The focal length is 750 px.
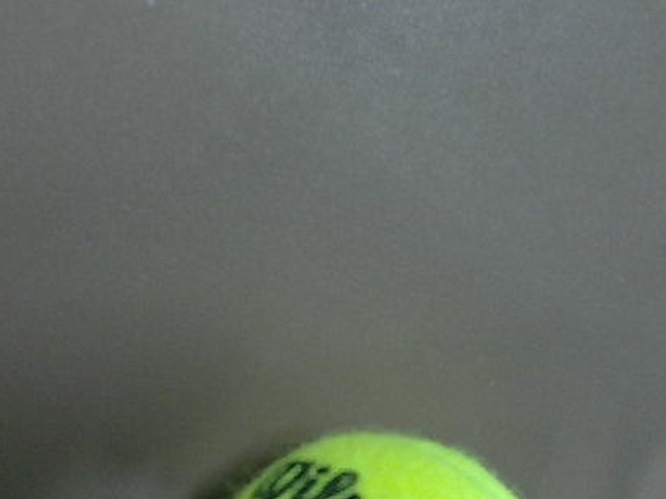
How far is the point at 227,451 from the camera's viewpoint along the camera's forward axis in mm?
164

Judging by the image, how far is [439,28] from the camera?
16.0cm

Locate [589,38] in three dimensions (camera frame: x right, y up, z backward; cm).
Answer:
(5.6, 4.7, -16.5)

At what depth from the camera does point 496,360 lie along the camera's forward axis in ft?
0.56

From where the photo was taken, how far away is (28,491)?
6.24 inches

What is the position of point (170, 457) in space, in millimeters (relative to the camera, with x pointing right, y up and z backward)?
(-35, -45, -162)

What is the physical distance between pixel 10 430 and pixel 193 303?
46mm

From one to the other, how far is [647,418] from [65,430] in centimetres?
13.2

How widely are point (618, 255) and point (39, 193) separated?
127 millimetres

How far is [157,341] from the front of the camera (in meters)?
0.16

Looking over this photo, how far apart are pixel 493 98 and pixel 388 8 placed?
0.098 ft

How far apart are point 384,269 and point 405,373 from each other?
0.02m

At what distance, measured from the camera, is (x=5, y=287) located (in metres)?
0.15

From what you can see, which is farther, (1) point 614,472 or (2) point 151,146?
(1) point 614,472

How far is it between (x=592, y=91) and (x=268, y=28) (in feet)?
0.24

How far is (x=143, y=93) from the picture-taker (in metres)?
0.15

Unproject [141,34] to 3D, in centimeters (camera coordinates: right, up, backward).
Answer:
(-3.9, 4.3, -15.2)

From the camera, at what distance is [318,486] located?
127mm

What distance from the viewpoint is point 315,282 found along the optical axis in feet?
0.53
